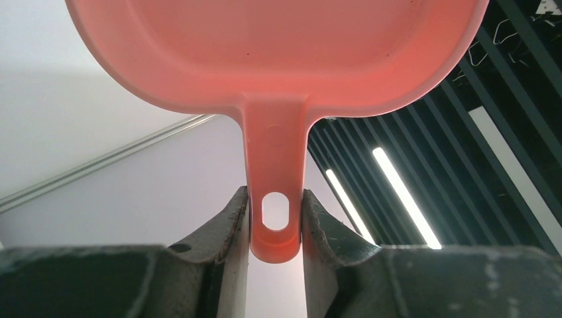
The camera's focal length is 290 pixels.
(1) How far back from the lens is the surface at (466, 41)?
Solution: about 97mm
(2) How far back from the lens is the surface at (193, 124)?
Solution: about 991mm
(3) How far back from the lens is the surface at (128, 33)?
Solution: about 110mm
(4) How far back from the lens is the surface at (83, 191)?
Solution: about 839mm
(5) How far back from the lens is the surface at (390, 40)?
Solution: about 118mm
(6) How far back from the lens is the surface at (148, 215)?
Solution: about 883mm
